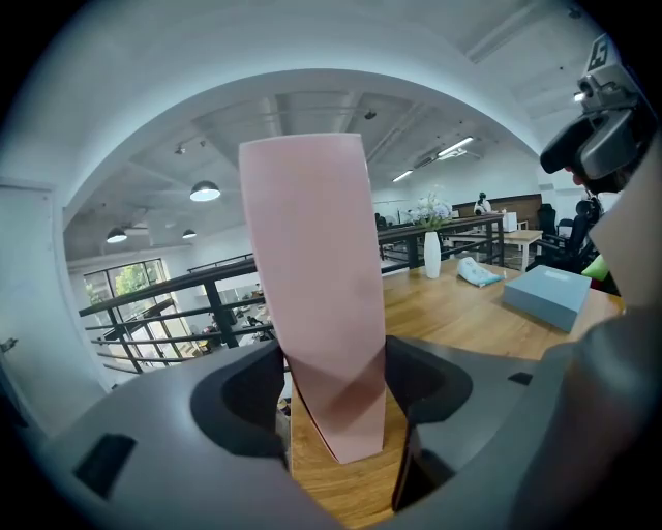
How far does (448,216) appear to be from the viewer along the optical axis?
1.743 feet

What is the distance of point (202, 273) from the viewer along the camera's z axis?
2.449ft

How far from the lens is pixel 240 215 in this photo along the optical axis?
5.600 meters

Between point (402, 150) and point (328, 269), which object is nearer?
point (328, 269)

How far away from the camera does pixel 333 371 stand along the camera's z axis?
7.8cm

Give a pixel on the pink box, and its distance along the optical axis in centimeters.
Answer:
(316, 290), 7.1 centimeters

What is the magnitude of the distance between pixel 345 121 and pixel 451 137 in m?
3.214

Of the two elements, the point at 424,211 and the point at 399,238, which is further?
the point at 399,238

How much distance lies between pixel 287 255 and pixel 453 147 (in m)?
5.305

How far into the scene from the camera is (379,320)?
0.079 metres

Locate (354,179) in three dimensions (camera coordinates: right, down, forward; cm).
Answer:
(1.0, -3.9, 6.6)

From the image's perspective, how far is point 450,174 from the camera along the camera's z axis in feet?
14.391

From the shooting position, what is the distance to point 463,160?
369.7 centimetres

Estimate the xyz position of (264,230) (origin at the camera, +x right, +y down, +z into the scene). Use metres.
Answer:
(-0.030, -0.015, 0.064)

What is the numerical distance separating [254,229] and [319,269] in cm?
3.4

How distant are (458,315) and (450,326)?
0.064 meters

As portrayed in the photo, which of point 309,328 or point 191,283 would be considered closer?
point 309,328

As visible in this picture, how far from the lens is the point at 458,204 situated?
4.485 metres
